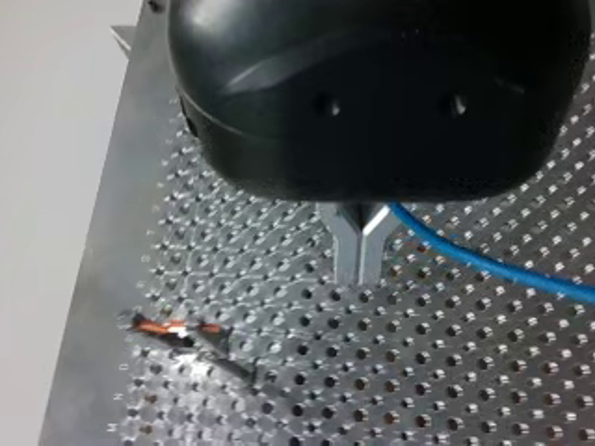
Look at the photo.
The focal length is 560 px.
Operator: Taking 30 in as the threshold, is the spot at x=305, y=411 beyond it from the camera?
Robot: No.
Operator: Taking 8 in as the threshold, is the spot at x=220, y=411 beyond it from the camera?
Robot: Yes.
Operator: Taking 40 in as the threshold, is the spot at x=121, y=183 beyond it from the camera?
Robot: No.
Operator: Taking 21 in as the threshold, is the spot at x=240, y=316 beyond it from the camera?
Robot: No.
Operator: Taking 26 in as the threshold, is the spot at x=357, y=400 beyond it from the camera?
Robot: No.
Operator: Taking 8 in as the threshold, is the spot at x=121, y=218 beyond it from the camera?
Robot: Yes.
